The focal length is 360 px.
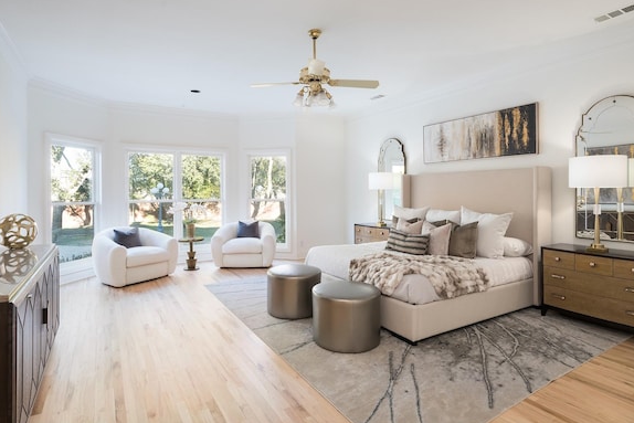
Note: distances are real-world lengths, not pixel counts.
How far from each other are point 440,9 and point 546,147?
212 centimetres

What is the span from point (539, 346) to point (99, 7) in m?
4.55

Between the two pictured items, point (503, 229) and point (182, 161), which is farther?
point (182, 161)

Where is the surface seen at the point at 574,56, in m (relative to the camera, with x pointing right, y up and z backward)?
(2.68, 1.61, -3.76)

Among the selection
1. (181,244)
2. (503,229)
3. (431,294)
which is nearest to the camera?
(431,294)

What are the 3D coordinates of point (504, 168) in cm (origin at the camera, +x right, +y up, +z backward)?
(229, 53, -443)

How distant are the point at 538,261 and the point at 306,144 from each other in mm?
4395

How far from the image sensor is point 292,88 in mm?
5221

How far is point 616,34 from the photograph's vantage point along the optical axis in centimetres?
339

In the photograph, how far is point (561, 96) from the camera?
12.8 ft

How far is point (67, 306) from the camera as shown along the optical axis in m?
4.13

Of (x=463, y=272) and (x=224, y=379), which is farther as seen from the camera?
(x=463, y=272)

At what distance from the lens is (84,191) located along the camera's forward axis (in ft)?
18.5

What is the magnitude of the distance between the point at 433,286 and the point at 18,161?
185 inches

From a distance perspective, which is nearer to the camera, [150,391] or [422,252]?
[150,391]

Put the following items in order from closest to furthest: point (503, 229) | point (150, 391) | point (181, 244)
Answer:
1. point (150, 391)
2. point (503, 229)
3. point (181, 244)

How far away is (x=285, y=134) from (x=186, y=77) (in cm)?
249

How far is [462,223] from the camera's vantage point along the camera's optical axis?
14.4 ft

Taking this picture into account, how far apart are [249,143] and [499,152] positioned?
443cm

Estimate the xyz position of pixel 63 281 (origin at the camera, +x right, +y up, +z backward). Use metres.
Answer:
(-3.55, -0.97, -5.08)

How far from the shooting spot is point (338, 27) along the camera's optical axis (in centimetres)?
327

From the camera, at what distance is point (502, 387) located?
2402mm

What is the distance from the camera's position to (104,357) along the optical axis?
9.44 ft
